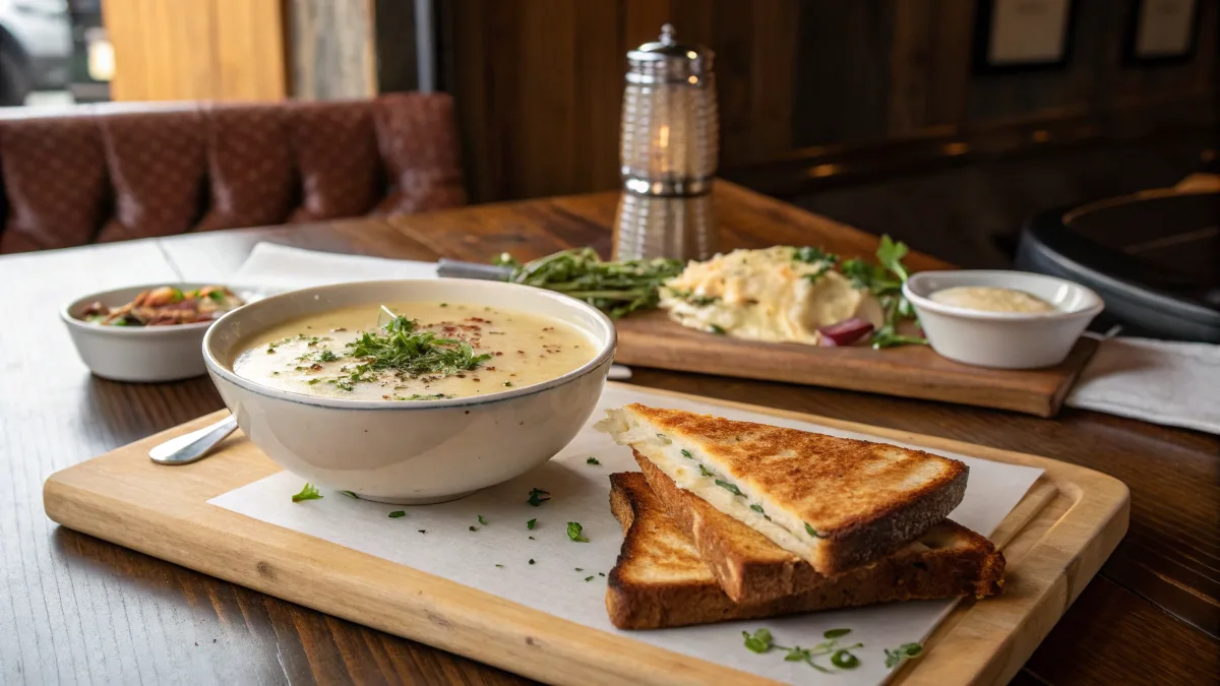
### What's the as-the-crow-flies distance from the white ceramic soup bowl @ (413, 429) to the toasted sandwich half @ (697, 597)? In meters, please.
~0.127 meters

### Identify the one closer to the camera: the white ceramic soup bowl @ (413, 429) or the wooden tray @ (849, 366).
The white ceramic soup bowl

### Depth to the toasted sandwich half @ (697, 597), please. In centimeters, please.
~62.0 centimeters

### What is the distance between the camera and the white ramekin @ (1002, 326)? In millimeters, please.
~847 millimeters

